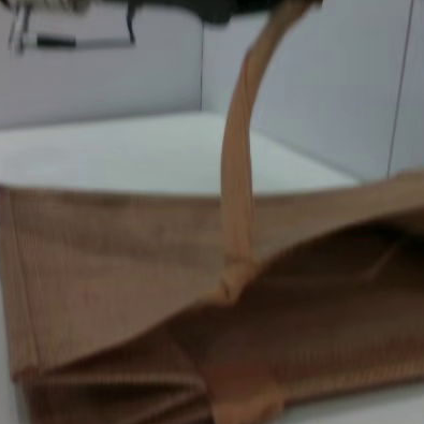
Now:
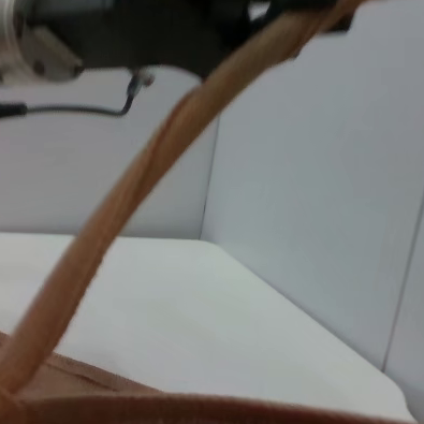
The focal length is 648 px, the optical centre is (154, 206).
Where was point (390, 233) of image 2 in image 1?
[378, 60]
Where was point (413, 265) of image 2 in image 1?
[403, 85]
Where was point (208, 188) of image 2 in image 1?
[201, 58]
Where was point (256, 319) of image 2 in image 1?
[261, 166]
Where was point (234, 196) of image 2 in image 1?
[227, 60]
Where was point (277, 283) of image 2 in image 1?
[278, 135]
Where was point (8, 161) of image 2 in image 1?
[2, 57]
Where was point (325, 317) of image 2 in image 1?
[326, 155]
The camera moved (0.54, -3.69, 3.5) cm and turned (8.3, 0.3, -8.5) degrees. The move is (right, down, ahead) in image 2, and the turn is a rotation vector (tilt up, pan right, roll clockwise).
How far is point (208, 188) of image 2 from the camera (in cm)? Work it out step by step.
Same point in image 1: (201, 58)
Lens distortion: small
With the camera's turn undone = (201, 58) rotated by (-8.3, -0.3, 8.5) degrees = (211, 162)
Parallax in y = 162 − 188 = -26 px
Pixels from centre = 162 − 206 = -44 px
Depth = (focal length × move down − pixels from centre × move ahead) / parallax = (648 × (-3.69) − (-44) × 3.5) / (-26) = (-2391.12 − (-154)) / (-26) = -2237.12 / (-26) = 86.0 cm
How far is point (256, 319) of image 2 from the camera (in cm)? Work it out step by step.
Same point in image 1: (261, 166)
Lens distortion: small
With the camera's turn undone = (261, 166) rotated by (-8.3, -0.3, 8.5) degrees = (256, 276)
Parallax in y = 276 − 319 = -43 px
Pixels from centre = 276 − 206 = 70 px
Depth = (focal length × move down − pixels from centre × move ahead) / parallax = (648 × (-3.69) − 70 × 3.5) / (-43) = (-2391.12 − 245) / (-43) = -2636.12 / (-43) = 61.3 cm
